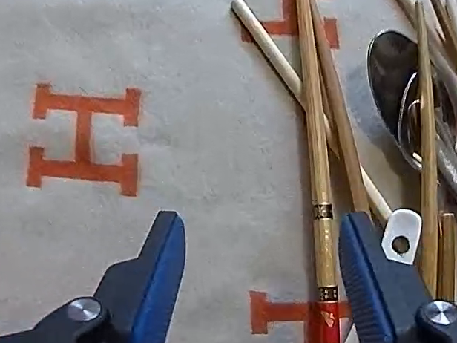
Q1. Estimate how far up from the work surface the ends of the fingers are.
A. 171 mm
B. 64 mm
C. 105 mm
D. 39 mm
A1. D. 39 mm

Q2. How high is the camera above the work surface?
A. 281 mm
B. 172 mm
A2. B. 172 mm

